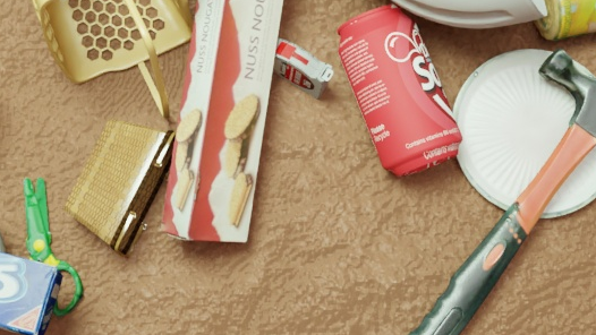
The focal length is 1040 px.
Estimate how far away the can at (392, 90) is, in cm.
92.5
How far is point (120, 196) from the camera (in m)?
0.876
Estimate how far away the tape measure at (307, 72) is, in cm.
93.5
